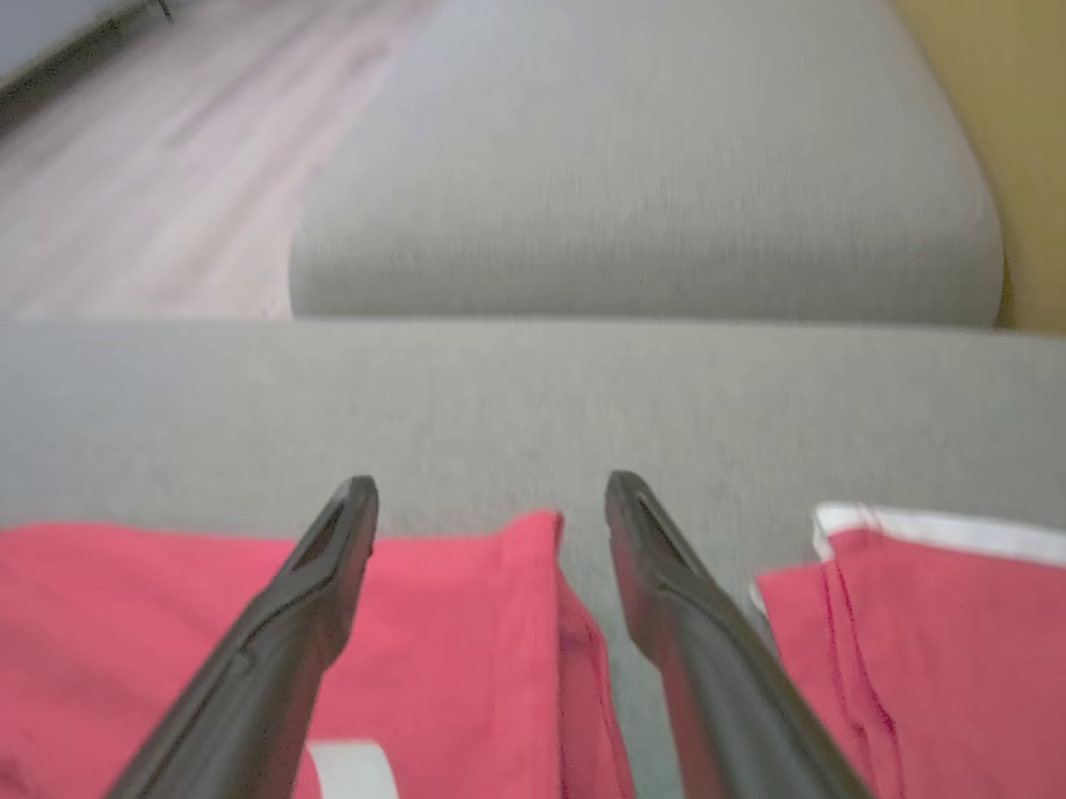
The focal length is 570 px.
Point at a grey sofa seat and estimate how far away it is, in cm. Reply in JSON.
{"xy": [669, 149], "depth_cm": 41.9}
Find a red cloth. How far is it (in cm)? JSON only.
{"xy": [20, 639], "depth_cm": 20.5}
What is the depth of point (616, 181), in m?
0.41
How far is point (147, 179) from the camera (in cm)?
142.1
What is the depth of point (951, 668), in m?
0.14
